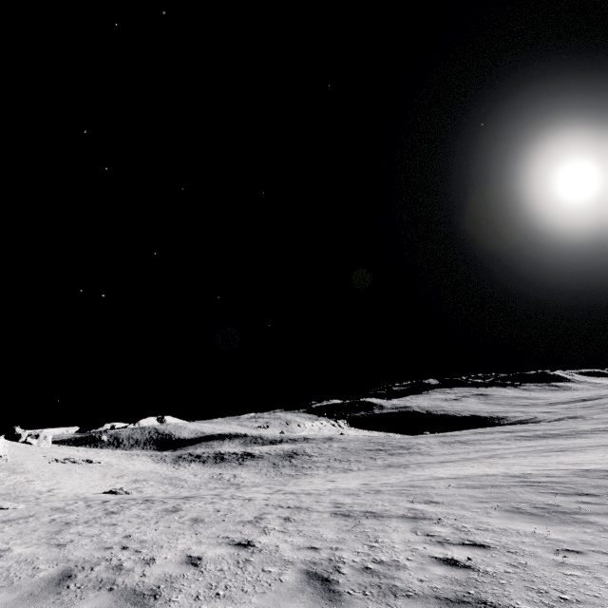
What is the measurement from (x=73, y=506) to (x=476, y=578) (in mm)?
14567

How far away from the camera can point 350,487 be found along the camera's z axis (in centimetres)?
1431

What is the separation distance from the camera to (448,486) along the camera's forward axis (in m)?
11.6

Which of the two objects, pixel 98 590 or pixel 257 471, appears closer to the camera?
pixel 98 590

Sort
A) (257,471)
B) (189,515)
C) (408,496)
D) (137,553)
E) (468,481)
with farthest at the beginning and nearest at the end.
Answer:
(257,471) > (468,481) > (408,496) > (189,515) > (137,553)

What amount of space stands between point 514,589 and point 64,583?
20.6 feet

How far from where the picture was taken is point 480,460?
78.2 ft

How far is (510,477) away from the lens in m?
12.5

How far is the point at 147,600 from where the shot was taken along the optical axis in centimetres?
396

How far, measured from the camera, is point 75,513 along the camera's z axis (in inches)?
414

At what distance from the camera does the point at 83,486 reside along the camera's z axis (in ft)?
89.9

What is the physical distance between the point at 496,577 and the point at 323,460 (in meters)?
47.2

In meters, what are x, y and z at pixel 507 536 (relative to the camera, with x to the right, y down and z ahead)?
(3.77, 4.29, 5.62)

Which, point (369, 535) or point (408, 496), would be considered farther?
point (408, 496)

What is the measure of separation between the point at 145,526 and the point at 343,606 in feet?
22.0

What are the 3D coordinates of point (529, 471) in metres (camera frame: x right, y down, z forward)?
(10.09, 7.50, 13.59)

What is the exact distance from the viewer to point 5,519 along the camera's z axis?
970cm

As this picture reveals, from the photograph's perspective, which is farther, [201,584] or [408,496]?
[408,496]

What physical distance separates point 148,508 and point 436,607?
11.1 m

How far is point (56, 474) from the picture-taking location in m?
31.4

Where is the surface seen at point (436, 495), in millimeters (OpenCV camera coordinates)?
(4264, 6159, 9781)

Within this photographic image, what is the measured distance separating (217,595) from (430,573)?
292cm

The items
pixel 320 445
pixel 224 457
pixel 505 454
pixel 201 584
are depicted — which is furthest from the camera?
pixel 320 445
